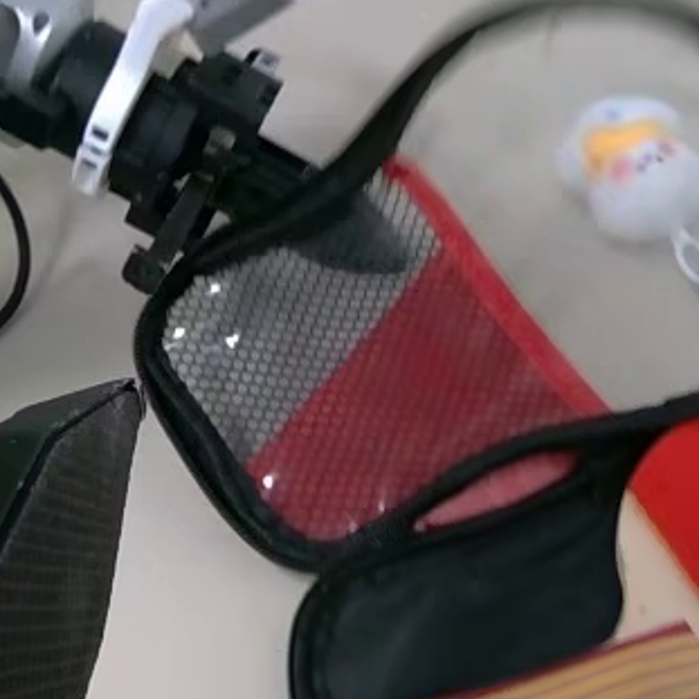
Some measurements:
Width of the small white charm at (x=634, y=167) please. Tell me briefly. In reality, the small white charm at (x=634, y=167) is 44 mm wide.
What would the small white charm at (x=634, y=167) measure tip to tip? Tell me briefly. Measured along its longest side, the small white charm at (x=634, y=167) is about 63 mm.
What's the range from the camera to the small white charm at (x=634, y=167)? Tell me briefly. The small white charm at (x=634, y=167) appears at a camera distance of 347 mm.
